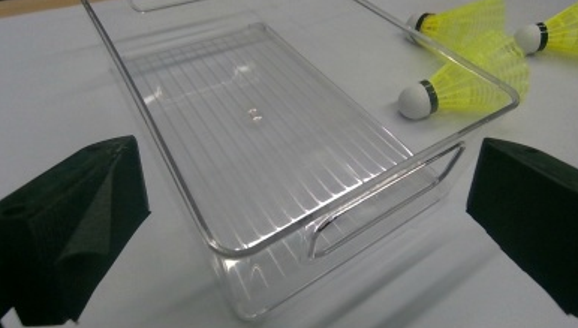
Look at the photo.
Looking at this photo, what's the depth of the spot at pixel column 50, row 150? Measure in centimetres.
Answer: 21.8
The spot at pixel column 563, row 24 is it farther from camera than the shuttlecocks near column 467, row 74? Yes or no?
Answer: yes
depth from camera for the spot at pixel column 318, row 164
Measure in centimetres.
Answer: 22.0
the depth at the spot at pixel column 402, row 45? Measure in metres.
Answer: 0.325
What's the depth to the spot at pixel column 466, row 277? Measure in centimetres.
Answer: 17.2
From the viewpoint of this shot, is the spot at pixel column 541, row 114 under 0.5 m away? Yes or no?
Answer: yes
